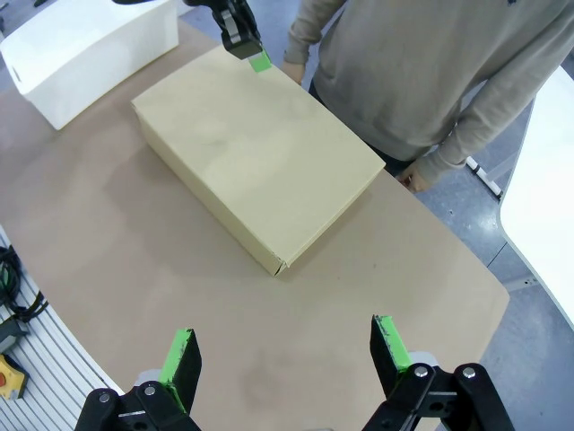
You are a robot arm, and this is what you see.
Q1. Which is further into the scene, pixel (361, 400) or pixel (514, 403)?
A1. Pixel (514, 403), I'd say.

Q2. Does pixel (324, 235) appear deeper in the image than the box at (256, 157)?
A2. yep

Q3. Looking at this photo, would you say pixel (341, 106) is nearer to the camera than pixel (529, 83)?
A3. nope

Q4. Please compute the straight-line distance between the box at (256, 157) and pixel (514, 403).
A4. ~194.6 cm

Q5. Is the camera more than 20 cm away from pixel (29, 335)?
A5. yep

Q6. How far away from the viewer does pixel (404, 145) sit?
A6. Roughly 70.4 cm.

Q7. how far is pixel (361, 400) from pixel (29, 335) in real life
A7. It comes to 70.1 cm.

